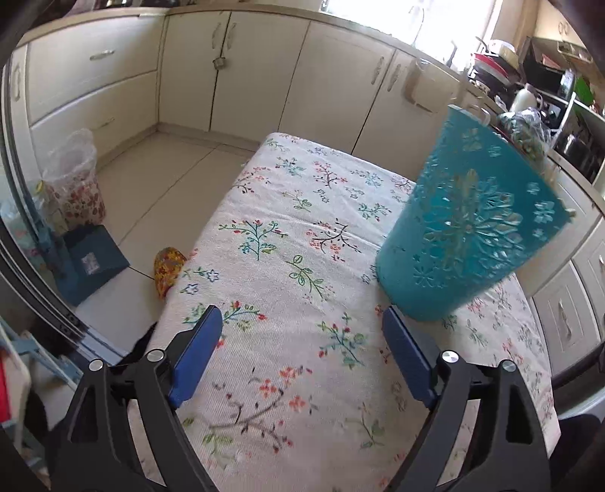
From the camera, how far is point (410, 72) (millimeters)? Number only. 677
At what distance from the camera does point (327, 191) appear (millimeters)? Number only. 273
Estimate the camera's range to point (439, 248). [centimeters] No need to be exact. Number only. 14
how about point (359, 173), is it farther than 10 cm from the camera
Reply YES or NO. YES
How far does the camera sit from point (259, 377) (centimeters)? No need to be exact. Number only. 12
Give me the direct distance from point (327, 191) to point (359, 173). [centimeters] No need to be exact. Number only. 9
